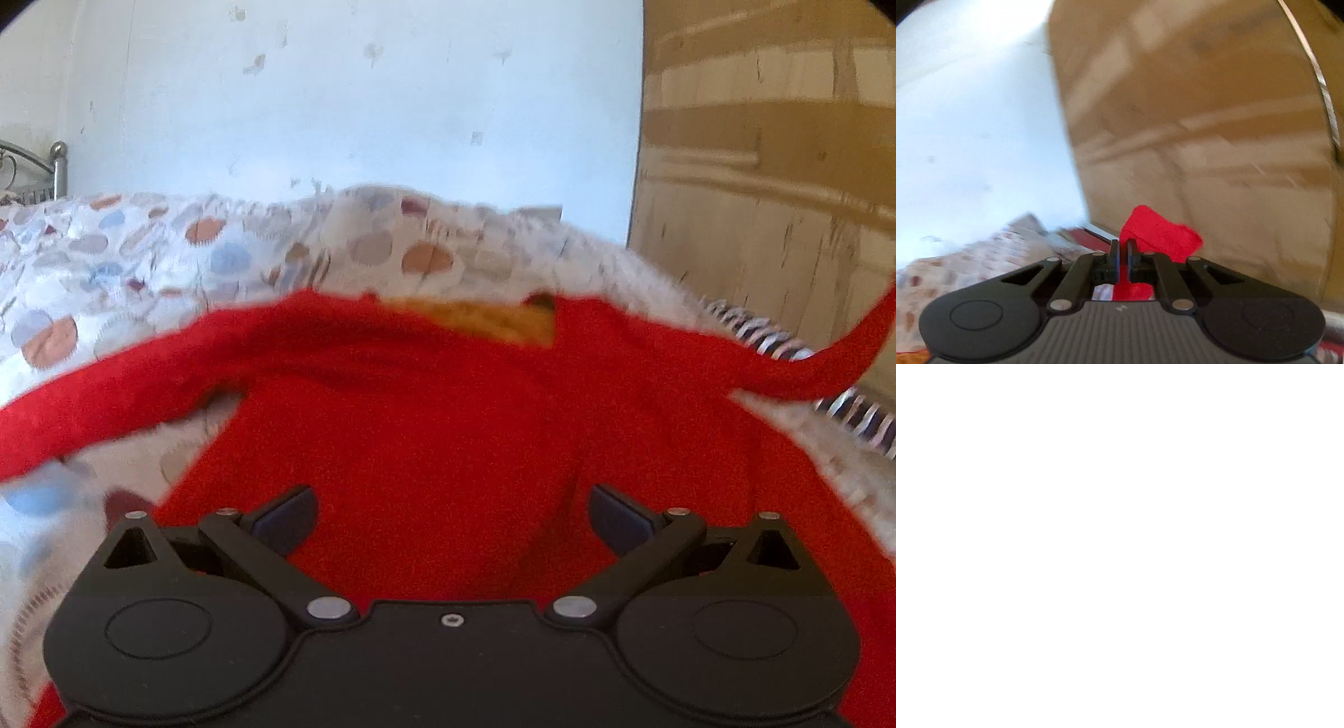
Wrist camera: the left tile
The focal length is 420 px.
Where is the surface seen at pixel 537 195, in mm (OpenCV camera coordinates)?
(292, -676, 1346)

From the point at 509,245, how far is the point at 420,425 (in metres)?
0.44

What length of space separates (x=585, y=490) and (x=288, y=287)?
378 mm

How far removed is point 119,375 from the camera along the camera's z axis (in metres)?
0.23

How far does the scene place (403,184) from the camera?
1.29 metres

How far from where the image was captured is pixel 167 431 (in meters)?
0.22

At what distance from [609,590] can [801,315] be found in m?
0.99

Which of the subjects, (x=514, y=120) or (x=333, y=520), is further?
(x=514, y=120)

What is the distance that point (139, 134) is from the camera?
1011 millimetres

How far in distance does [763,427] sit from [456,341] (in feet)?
0.73

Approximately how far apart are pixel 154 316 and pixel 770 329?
2.901 feet

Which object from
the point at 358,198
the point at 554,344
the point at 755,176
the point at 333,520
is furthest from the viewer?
the point at 755,176

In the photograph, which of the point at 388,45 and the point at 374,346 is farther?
the point at 388,45

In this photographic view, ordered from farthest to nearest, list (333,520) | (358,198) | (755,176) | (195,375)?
(755,176) → (358,198) → (195,375) → (333,520)

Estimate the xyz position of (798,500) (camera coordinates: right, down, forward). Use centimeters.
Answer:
(16.8, 5.5, 14.7)

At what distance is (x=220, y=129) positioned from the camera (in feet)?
3.56

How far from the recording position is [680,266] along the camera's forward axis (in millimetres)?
1143

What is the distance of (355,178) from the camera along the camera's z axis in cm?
125.3

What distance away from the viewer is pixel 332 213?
0.52 m

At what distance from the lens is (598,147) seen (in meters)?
1.28

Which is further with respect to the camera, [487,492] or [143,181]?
[143,181]

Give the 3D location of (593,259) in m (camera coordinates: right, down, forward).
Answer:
(0.204, -0.188, 0.577)

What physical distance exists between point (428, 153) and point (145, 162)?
1.09m
